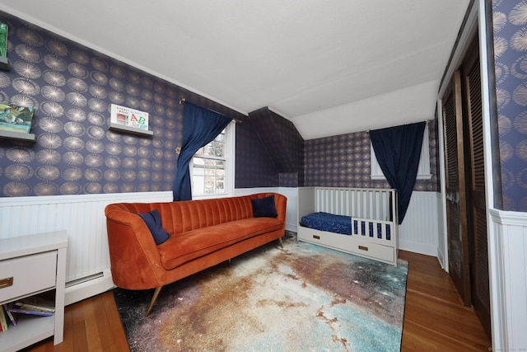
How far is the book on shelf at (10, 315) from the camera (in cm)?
117.5
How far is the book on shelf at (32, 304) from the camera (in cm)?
128.8
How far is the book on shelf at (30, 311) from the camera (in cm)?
121.9
